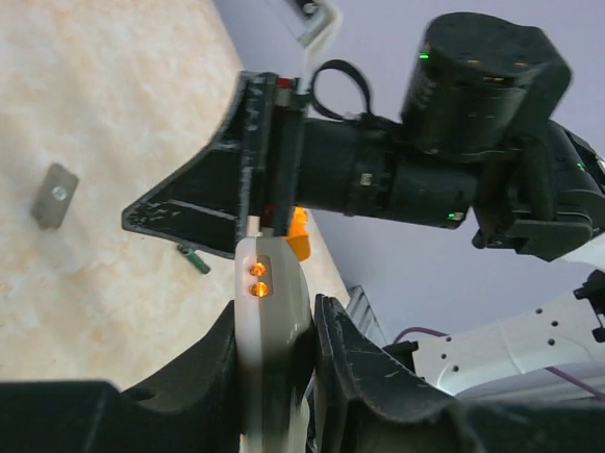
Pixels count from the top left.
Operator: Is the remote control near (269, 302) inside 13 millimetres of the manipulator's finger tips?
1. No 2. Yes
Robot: 1.
